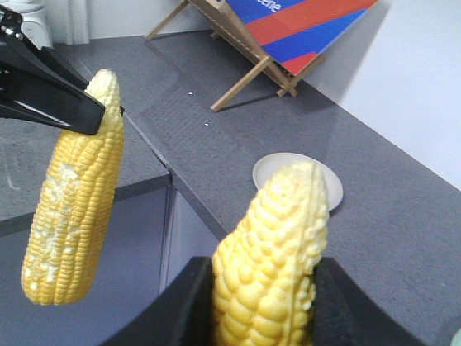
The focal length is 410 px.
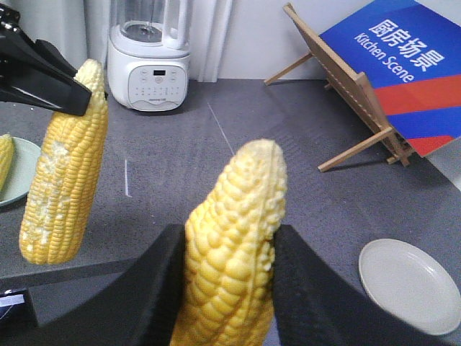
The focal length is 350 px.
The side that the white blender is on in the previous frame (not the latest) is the left.
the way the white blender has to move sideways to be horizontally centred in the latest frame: right.
